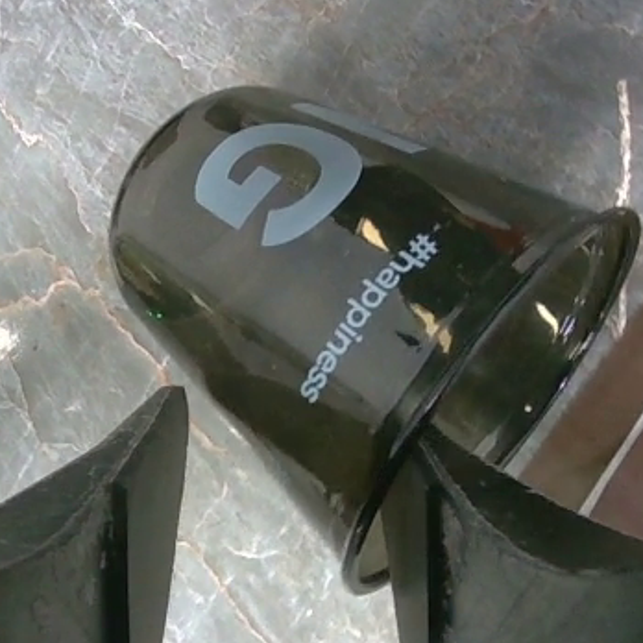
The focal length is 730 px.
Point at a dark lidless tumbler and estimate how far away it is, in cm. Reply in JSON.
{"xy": [331, 294], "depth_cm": 11.8}
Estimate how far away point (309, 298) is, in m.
0.120
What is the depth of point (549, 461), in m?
0.178
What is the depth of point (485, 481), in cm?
9.5
